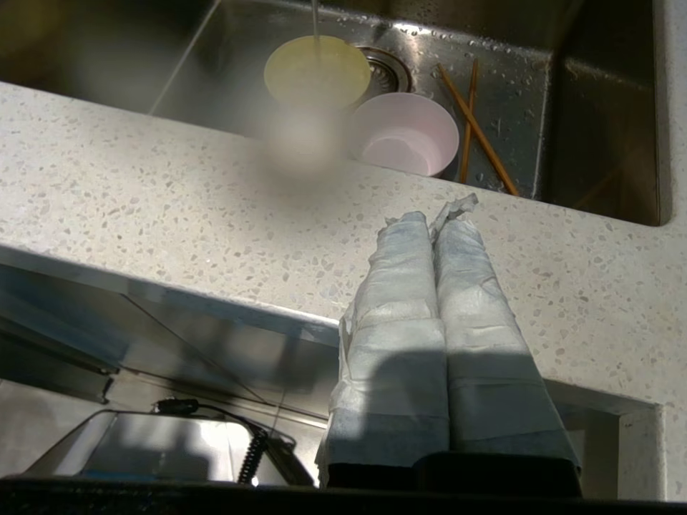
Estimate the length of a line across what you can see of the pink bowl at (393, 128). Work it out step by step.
True size: about 12.6 cm
Edges: (351, 120), (458, 142)
Apparent size = sqrt((458 - 351)^2 + (142 - 120)^2) = 109 px
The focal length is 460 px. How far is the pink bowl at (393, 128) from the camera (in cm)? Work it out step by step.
Depth = focal length * true size / apparent size = 460 * 12.6 / 109 = 53.2 cm
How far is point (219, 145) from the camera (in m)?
0.266
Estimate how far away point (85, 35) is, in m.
0.446
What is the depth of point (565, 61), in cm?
56.0
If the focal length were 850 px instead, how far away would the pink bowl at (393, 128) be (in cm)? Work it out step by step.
Depth = focal length * true size / apparent size = 850 * 12.6 / 109 = 98.3 cm
